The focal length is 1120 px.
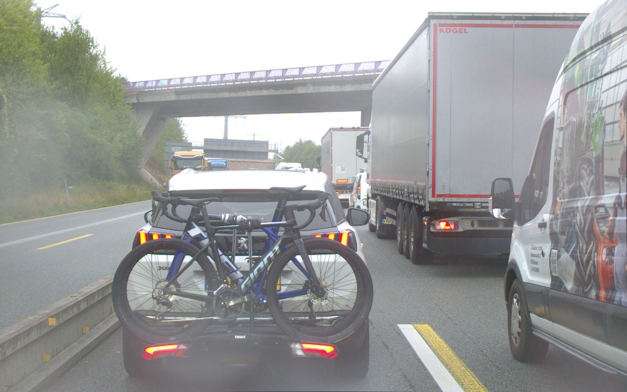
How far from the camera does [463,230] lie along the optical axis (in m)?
16.8

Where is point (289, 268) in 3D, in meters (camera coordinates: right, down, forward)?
(-0.14, 0.47, 6.98)

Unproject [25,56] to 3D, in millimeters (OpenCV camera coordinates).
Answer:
(-14475, -6824, 56720)

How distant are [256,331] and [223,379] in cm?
35

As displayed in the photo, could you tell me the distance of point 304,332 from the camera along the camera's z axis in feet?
22.9

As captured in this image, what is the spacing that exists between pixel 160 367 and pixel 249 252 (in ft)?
3.22

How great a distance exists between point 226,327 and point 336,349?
0.70 m

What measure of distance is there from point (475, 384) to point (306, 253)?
79.9 inches

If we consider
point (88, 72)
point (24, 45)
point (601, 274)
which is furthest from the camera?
point (88, 72)

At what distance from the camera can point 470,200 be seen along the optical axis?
1668cm

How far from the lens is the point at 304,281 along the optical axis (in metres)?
7.51

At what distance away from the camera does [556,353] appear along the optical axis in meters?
8.79

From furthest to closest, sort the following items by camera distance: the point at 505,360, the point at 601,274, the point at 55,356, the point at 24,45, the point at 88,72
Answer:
the point at 88,72, the point at 24,45, the point at 505,360, the point at 55,356, the point at 601,274

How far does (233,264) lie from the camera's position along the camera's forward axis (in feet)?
23.7

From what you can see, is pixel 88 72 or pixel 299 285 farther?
pixel 88 72

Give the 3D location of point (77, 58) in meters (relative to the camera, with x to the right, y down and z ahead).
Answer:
(-14.91, -8.44, 71.35)

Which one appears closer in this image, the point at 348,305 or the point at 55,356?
the point at 348,305

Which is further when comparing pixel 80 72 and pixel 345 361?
pixel 80 72

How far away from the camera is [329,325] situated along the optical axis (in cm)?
697

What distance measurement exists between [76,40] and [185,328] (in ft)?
216

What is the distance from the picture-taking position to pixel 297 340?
6.99 m

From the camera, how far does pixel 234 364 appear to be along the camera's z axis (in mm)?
6857

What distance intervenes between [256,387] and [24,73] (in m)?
49.0
